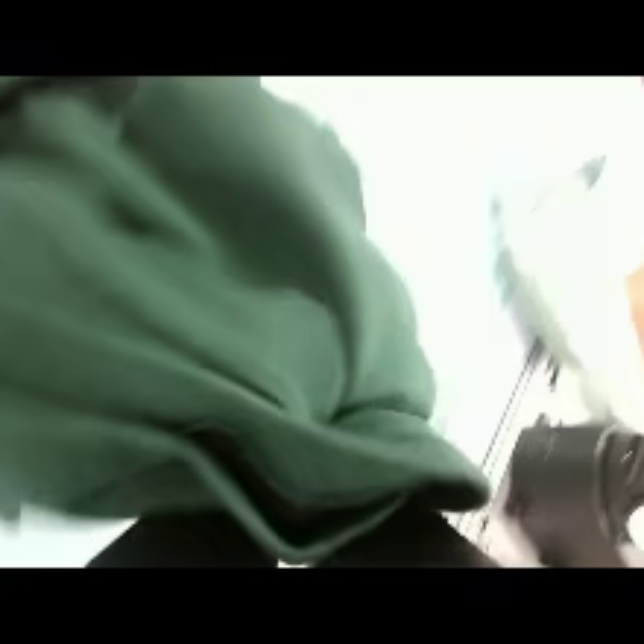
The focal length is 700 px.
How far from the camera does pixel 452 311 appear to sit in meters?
0.546

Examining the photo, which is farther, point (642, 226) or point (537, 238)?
point (642, 226)

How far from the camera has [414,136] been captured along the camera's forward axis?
0.523 metres

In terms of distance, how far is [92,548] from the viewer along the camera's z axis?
30.9 cm

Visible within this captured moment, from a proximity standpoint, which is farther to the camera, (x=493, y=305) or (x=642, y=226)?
(x=642, y=226)

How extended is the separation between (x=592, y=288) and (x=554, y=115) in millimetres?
184

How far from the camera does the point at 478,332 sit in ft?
1.881

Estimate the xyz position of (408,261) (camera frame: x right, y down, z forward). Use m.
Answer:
(0.062, -0.043, 0.508)

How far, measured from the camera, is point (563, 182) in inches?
25.96

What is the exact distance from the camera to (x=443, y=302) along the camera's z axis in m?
0.538

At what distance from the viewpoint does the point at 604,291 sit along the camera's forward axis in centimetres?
69.8

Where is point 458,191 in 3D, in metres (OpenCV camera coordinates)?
(0.109, -0.104, 0.568)

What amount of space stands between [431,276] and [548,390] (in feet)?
0.636

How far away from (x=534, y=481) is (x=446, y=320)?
0.145m

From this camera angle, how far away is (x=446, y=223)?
550 millimetres

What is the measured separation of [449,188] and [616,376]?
273mm

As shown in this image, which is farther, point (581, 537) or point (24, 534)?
point (581, 537)

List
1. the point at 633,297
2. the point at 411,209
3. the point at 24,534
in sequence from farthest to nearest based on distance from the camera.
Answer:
1. the point at 633,297
2. the point at 411,209
3. the point at 24,534

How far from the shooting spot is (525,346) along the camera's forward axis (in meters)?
0.633

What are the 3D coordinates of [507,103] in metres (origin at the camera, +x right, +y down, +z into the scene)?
(0.169, -0.198, 0.646)

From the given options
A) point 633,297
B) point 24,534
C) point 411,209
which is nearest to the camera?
point 24,534

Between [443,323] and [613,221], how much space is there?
35.8 centimetres

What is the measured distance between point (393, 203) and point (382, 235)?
2.9 centimetres
